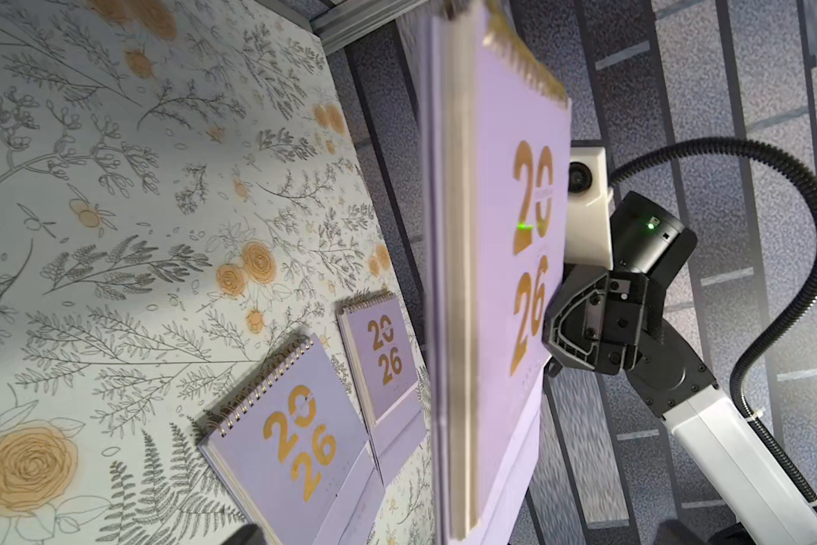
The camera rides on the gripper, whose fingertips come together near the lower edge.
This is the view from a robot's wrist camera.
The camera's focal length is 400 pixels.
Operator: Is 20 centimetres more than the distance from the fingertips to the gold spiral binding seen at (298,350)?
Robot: no
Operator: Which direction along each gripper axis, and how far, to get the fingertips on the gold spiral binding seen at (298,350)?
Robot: left: 15.5 centimetres, down: 12.0 centimetres, forward: 27.2 centimetres
